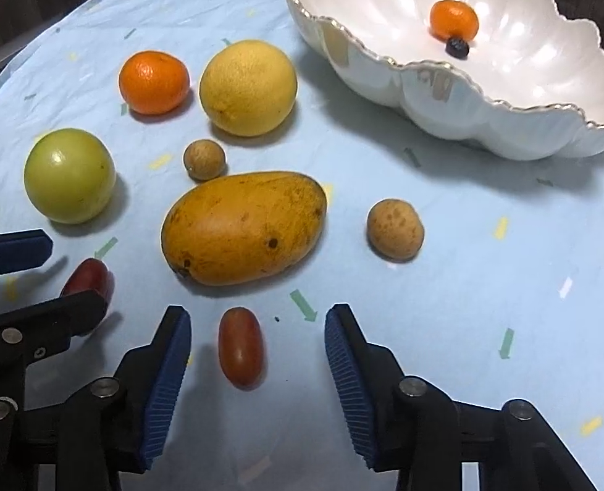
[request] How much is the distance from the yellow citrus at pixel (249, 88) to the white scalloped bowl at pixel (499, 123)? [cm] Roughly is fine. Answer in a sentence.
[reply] The distance separating the yellow citrus at pixel (249, 88) and the white scalloped bowl at pixel (499, 123) is roughly 13 centimeters.
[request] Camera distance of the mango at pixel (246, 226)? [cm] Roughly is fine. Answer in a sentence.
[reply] The camera depth at the mango at pixel (246, 226) is 14 centimeters.
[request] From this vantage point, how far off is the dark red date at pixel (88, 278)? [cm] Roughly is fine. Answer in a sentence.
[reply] Looking through the camera, the dark red date at pixel (88, 278) is about 14 centimeters away.
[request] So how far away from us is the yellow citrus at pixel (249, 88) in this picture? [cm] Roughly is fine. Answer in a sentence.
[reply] The yellow citrus at pixel (249, 88) has a depth from the camera of 18 centimeters.
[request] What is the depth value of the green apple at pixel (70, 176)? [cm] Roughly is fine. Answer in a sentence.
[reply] From where the picture was taken, the green apple at pixel (70, 176) is about 15 centimeters away.
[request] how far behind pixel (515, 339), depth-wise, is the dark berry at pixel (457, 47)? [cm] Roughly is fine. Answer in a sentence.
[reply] Depth-wise, the dark berry at pixel (457, 47) exceeds pixel (515, 339) by 12 centimeters.
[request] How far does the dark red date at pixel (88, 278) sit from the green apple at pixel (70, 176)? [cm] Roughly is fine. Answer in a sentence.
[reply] The Euclidean distance from the green apple at pixel (70, 176) to the dark red date at pixel (88, 278) measures 5 centimeters.
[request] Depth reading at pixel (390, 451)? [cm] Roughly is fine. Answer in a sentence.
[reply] The range from the camera to pixel (390, 451) is 7 centimeters.
